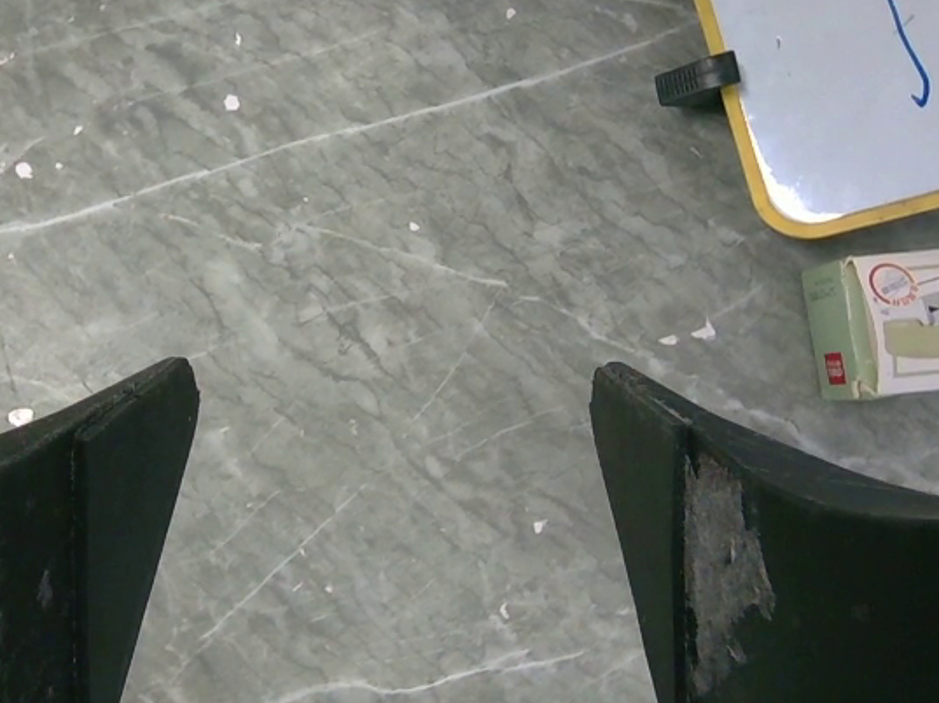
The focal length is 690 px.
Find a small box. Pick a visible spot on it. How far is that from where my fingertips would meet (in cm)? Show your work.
Where the fingertips would meet: at (404, 368), depth: about 14.9 cm
Small box: at (885, 312), depth: about 25.4 cm
Forward = object depth - fingertip depth = 25.4 - 14.9 = 10.5 cm
Right of the fingertips: about 17.7 cm
Down from the fingertips: about -0.9 cm
Straight-line distance = sqrt(forward^2 + right^2 + down^2) = sqrt(10.5^2 + 17.7^2 + (-0.9)^2) = 20.6 cm
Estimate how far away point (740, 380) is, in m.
0.288
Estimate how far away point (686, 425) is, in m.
0.104
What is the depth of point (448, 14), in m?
0.310
